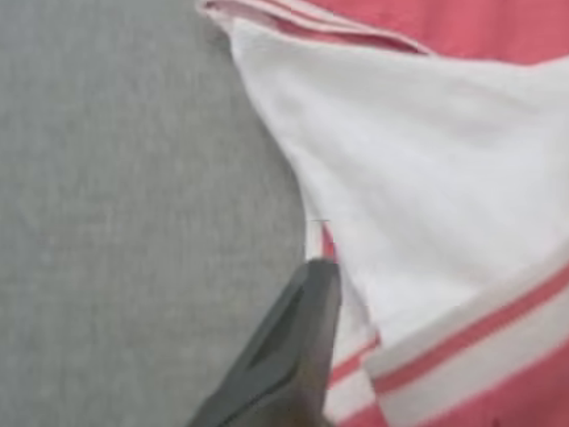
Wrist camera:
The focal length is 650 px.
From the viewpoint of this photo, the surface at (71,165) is 186 mm away.
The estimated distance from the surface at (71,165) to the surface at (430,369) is 111 mm.
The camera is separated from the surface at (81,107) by 202 mm.
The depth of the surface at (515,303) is 126 mm.
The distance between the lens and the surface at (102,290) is 161 mm.
